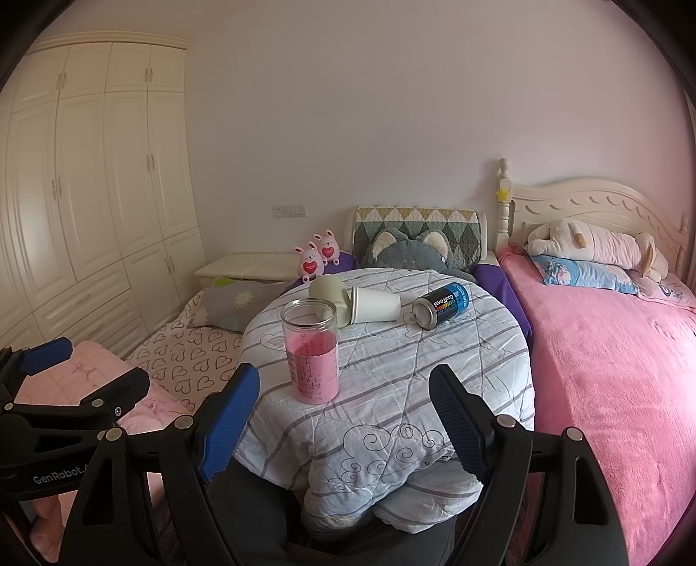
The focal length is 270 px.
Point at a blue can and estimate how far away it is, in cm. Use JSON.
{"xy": [443, 303], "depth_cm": 47.0}
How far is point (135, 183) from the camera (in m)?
1.353
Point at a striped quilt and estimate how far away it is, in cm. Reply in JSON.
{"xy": [375, 450], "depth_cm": 29.5}
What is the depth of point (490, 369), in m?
0.364
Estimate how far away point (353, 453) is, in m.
0.301
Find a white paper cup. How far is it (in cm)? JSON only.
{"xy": [370, 305], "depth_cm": 49.7}
